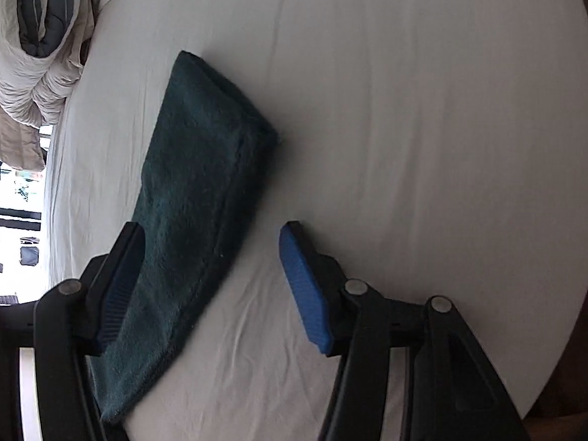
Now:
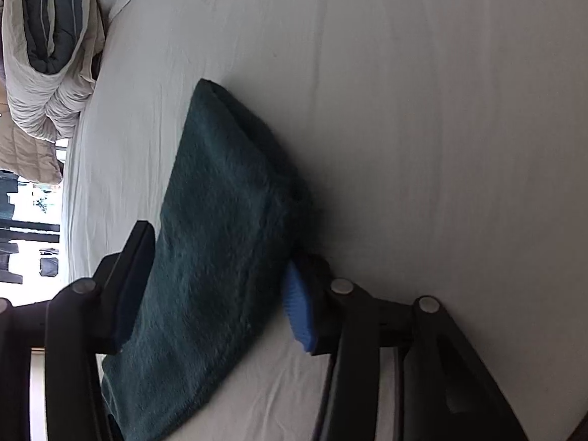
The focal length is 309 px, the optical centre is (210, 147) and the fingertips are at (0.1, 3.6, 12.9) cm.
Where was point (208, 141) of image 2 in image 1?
[187, 99]
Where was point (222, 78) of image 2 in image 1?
[200, 52]
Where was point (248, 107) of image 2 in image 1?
[220, 73]
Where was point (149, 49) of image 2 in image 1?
[137, 33]
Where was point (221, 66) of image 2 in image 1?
[200, 42]
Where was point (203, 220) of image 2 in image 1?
[181, 167]
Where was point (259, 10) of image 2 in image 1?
out of view
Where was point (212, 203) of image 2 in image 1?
[189, 150]
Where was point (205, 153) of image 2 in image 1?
[183, 109]
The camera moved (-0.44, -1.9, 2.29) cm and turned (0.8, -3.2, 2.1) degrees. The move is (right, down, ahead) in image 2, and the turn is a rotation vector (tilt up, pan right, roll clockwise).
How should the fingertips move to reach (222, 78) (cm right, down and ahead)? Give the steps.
Same point in image 1: (200, 52)
Lens distortion: too large to triangulate
Estimated depth ≈ 17.2 cm
Right of the camera = (x - centre x) · depth / focal length = (222 - 210) · 17.2 / 309 = 0.7 cm
Down from the camera = (y - centre y) · depth / focal length = (78 - 147) · 17.2 / 309 = -3.8 cm
Offset = (right, down, depth) - fingertips = (0.7, -3.8, 17.2) - (0.1, 3.6, 12.9) = (0.6, -7.4, 4.3) cm
Is that point where the fingertips would close? no
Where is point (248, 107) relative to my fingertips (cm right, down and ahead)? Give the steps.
Same point in image 1: (220, 73)
Lens distortion: too large to triangulate
Estimated depth ≈ 14.7 cm
Right of the camera = (x - centre x) · depth / focal length = (248 - 210) · 14.7 / 309 = 1.8 cm
Down from the camera = (y - centre y) · depth / focal length = (107 - 147) · 14.7 / 309 = -1.9 cm
Offset = (right, down, depth) - fingertips = (1.8, -1.9, 14.7) - (0.1, 3.6, 12.9) = (1.7, -5.5, 1.8) cm
Is that point where the fingertips would close? no
